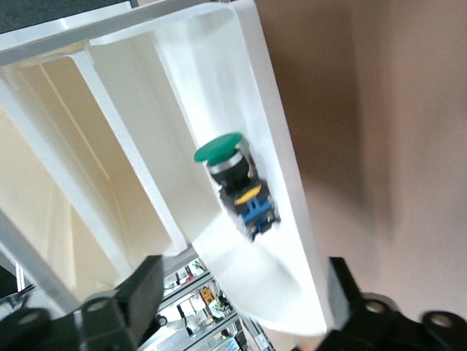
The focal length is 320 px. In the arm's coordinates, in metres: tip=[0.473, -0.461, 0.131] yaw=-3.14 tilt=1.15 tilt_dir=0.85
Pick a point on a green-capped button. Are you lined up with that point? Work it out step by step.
Green-capped button: at (219, 150)
Spot straight below the gripper: (412, 163)
Offset right in the picture ≈ -0.129 m
Offset up in the picture ≈ -0.047 m, after correcting for the viewing angle (in raw pixels, the point is above the landing spot)
Picture right, in the arm's axes = (cos(yaw), sin(yaw)) = (cos(-3.14), sin(-3.14)) = (-1.000, -0.002)
Picture up, in the arm's axes = (-sin(yaw), cos(yaw)) = (0.002, -1.000)
Move = offset right * picture right + offset up * picture up = -0.129 * (-1.000, -0.002) + (-0.047) * (0.002, -1.000) = (0.129, 0.047) m
New position = tip + move = (0.473, -0.461) + (0.129, 0.047) = (0.602, -0.414) m
Length of the move = sqrt(0.129^2 + 0.047^2) = 0.137 m
Lined up (within 0.02 m)? 0.137 >= 0.02, so no
